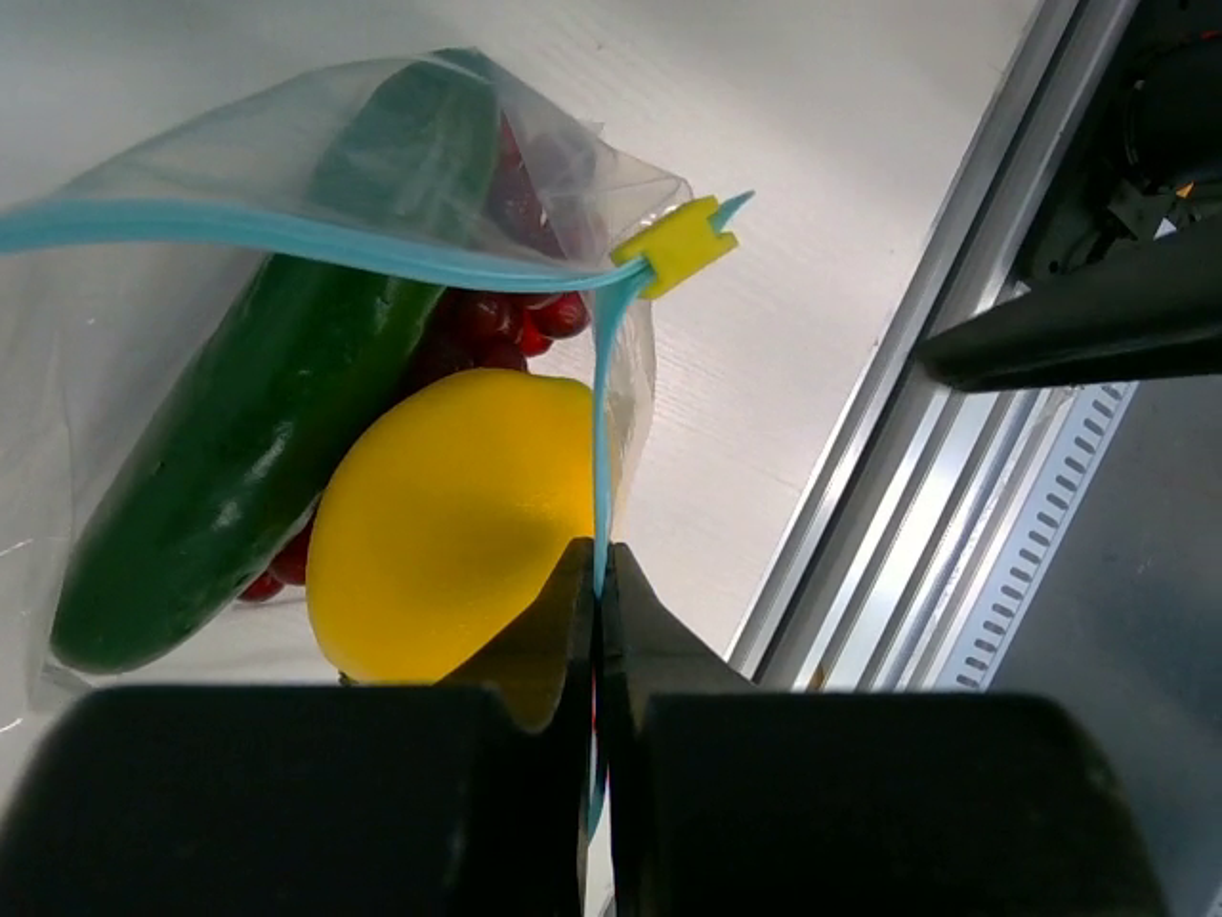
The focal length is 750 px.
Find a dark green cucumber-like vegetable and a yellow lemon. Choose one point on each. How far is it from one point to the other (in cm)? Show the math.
Dark green cucumber-like vegetable: at (302, 362), depth ≈ 16.5 cm
Yellow lemon: at (451, 511), depth ≈ 15.4 cm
Difference in the image plane ≈ 4.8 cm
Depth difference = 16.5 − 15.4 = 1.1 cm
Straight-line distance = √(difference in the image plane² + depth difference²) = √(4.8² + 1.1²) = 4.9 cm
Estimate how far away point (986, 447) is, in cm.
38.1
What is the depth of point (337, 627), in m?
0.153
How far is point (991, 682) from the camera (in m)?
0.417
